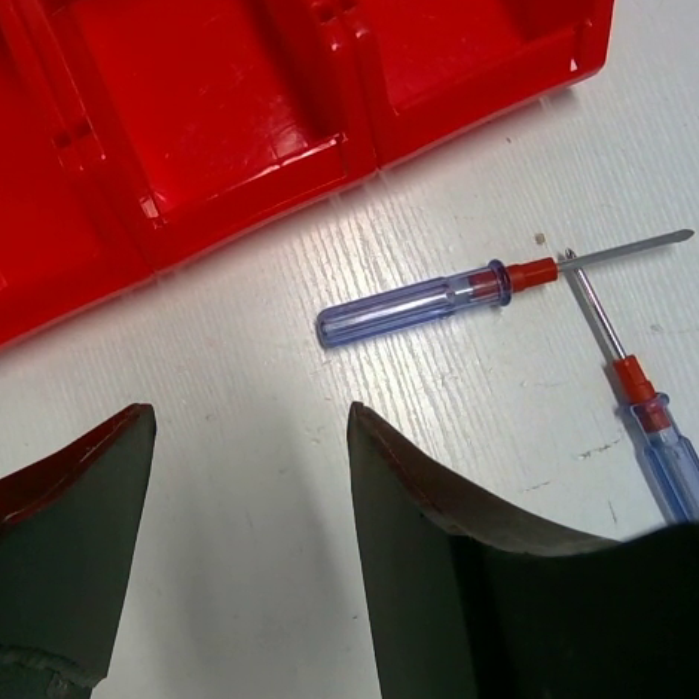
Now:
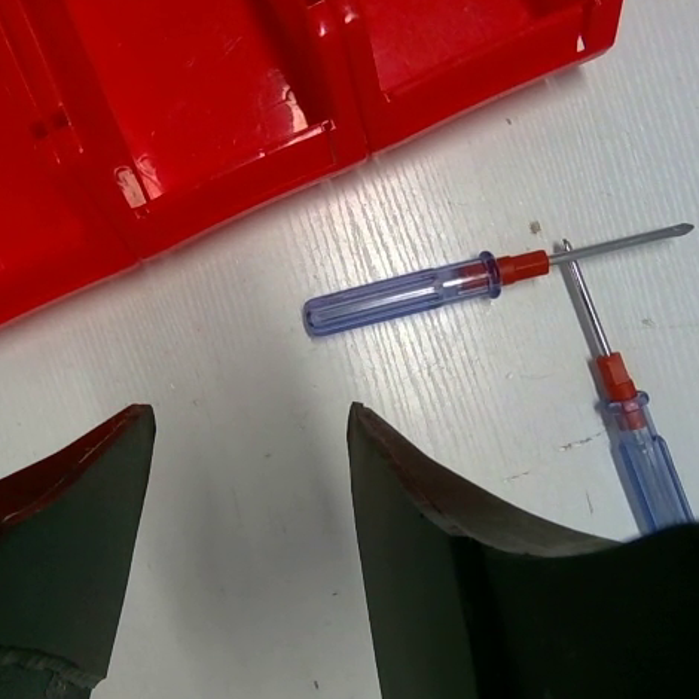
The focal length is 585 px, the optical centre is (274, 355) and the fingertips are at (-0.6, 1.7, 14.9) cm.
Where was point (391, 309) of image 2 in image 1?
[404, 318]
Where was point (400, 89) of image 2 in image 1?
[408, 104]
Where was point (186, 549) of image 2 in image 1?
[198, 572]
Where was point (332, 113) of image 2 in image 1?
[343, 126]
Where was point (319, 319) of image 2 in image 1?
[331, 328]
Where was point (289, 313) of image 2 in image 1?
[301, 326]
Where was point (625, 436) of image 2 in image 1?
[650, 438]
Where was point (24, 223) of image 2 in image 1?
[38, 242]
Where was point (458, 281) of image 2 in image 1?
[469, 289]
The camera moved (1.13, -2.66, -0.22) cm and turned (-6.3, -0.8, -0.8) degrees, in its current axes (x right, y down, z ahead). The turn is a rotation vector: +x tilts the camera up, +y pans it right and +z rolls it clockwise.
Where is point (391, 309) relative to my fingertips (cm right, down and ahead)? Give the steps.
Match in image 1: (404, 318)
Lens distortion: small
Without the rotation = (404, 318) rotated by (6.3, 0.8, 0.8) degrees = (415, 254)
Disparity in y = 254 - 309 = -55 px
Pixels from centre = 254 - 355 = -101 px
Depth = (focal length · move down - pixels from centre · move ahead) / disparity = (585 · (-2.66) - (-101) · (-0.22)) / (-55) = (-1556.1 - 22.22) / (-55) = -1578.32 / (-55) = 28.7 cm
Right of the camera = (x - centre x) · depth / focal length = (391 - 274) · 28.7 / 585 = 5.7 cm
Down from the camera = (y - centre y) · depth / focal length = (309 - 355) · 28.7 / 585 = -2.3 cm
From the fingertips = (right, down, depth) - fingertips = (5.7, -2.3, 28.7) - (-0.6, 1.7, 14.9) = (6.3, -4.0, 13.8) cm
Would the fingertips close on that exact spot? no
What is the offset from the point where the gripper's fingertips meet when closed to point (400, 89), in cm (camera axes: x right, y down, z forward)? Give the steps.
Match in image 1: (408, 104)
Lens distortion: small
Without the rotation = (408, 104) rotated by (6.3, 0.8, 0.8) degrees = (429, 25)
Disparity in y = 25 - 89 = -64 px
Pixels from centre = 25 - 355 = -330 px
Depth = (focal length · move down - pixels from centre · move ahead) / disparity = (585 · (-2.66) - (-330) · (-0.22)) / (-64) = (-1556.1 - 72.6) / (-64) = -1628.7 / (-64) = 25.4 cm
Right of the camera = (x - centre x) · depth / focal length = (400 - 274) · 25.4 / 585 = 5.5 cm
Down from the camera = (y - centre y) · depth / focal length = (89 - 355) · 25.4 / 585 = -11.5 cm
From the fingertips = (right, down, depth) - fingertips = (5.5, -11.5, 25.4) - (-0.6, 1.7, 14.9) = (6.1, -13.2, 10.5) cm
Would the fingertips close on that exact spot? no
